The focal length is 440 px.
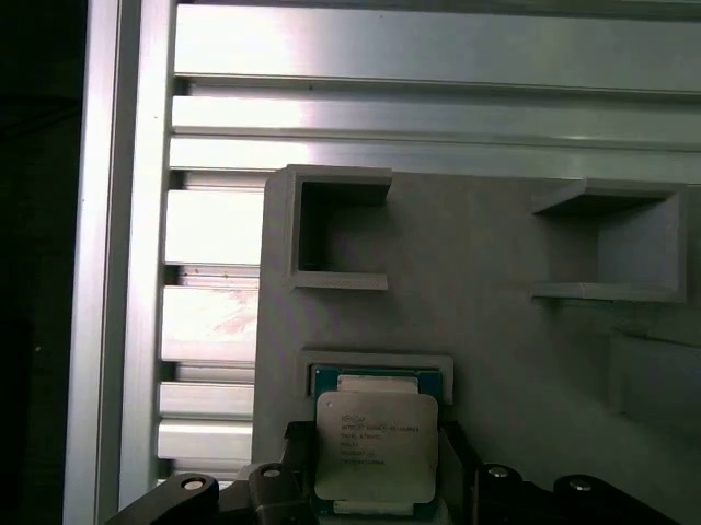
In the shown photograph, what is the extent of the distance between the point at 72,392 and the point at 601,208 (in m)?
0.22

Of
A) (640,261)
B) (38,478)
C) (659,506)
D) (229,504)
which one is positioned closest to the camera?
(229,504)

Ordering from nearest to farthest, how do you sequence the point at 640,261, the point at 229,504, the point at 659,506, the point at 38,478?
the point at 229,504
the point at 640,261
the point at 659,506
the point at 38,478

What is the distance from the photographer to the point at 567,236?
0.567 feet

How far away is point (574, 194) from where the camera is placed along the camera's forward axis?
0.465ft

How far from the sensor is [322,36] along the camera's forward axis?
182 millimetres

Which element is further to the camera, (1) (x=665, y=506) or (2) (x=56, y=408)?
(2) (x=56, y=408)

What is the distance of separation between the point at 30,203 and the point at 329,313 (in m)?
1.12

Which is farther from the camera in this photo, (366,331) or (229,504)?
(366,331)

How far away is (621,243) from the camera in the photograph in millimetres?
158

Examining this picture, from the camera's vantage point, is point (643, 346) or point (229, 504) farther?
point (643, 346)

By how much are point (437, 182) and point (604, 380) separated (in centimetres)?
10.3

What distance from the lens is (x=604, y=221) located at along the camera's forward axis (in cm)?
16.8

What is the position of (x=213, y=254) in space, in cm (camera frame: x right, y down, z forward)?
(-5.6, -0.5, 18.0)

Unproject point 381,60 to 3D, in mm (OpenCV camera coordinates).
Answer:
(14, -87, 182)

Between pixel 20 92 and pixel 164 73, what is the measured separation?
44.38 inches

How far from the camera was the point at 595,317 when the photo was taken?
0.565ft

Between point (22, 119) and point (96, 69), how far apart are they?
1091 mm

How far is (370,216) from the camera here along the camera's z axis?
174 millimetres

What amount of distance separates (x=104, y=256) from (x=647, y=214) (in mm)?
204

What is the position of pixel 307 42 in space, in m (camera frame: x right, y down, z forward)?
(-0.017, -0.095, 0.182)

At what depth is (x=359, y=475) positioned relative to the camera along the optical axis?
0.481ft

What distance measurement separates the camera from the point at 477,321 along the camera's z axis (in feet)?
0.56
